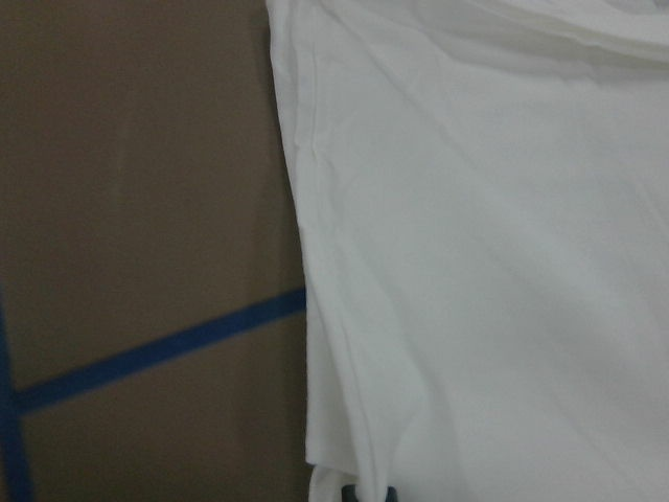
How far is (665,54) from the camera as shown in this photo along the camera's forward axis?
279 mm

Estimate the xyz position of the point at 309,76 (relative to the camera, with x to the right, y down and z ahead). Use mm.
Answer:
(-13, -93, 254)

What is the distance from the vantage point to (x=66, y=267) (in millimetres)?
208

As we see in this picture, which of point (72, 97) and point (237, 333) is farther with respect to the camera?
point (72, 97)

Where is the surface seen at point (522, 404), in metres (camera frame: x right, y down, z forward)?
(0.076, 0.062, 0.199)

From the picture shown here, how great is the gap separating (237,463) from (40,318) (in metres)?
0.101

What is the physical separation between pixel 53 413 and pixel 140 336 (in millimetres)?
42

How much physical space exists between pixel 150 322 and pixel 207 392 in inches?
1.51

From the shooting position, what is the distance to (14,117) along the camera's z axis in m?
0.236

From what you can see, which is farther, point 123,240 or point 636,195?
point 636,195

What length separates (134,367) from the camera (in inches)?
7.65

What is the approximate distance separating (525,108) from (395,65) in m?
0.073

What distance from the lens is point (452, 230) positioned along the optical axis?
223 mm

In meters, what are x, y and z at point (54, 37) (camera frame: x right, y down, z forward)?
(-0.149, -0.116, 0.258)

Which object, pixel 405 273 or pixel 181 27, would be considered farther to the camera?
pixel 181 27

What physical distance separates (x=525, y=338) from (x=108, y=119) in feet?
0.724

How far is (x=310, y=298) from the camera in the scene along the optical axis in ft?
0.631

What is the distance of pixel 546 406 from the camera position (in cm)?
19.9

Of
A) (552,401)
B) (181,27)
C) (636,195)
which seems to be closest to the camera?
(552,401)

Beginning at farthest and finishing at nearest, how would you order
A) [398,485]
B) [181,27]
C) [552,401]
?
[181,27] → [552,401] → [398,485]

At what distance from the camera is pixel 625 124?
258 mm

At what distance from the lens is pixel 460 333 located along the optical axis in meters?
0.207

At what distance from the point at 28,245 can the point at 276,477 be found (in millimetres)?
145
